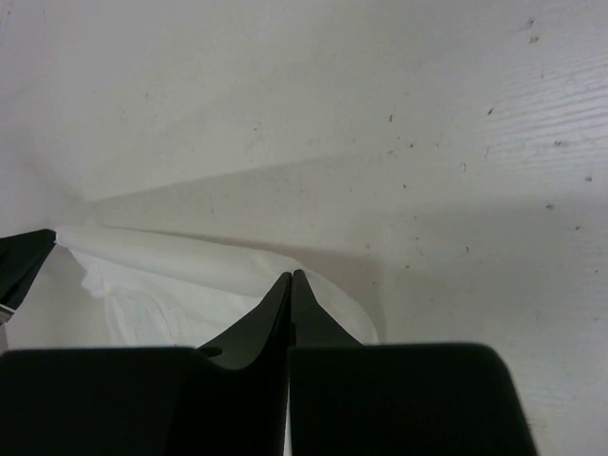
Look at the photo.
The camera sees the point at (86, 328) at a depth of 45.1 cm.
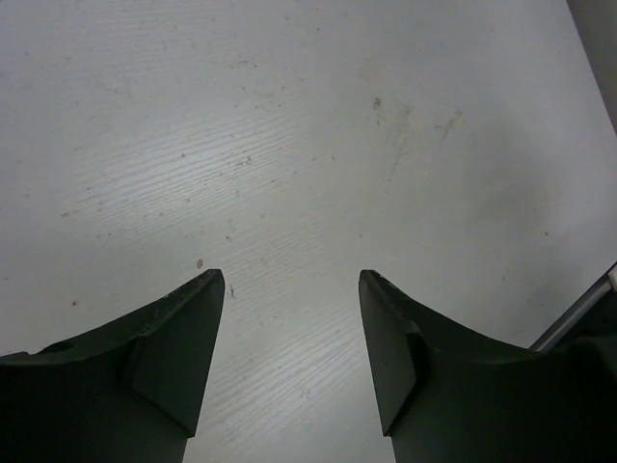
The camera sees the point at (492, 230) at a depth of 36.3 cm.
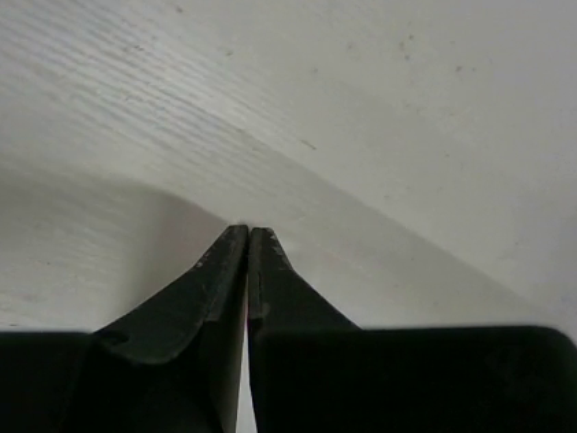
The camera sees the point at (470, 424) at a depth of 3.2 cm.
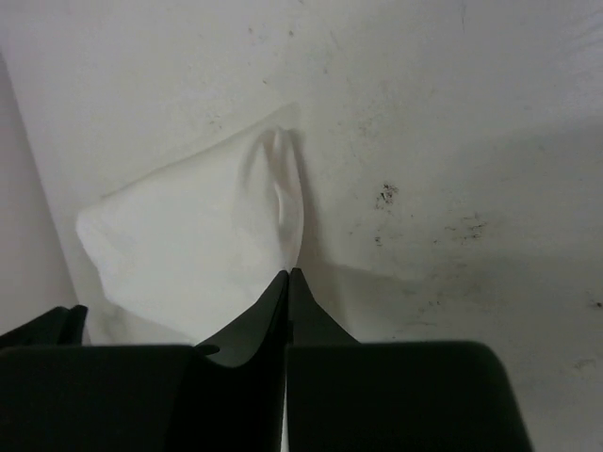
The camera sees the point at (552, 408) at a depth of 10.9 cm.
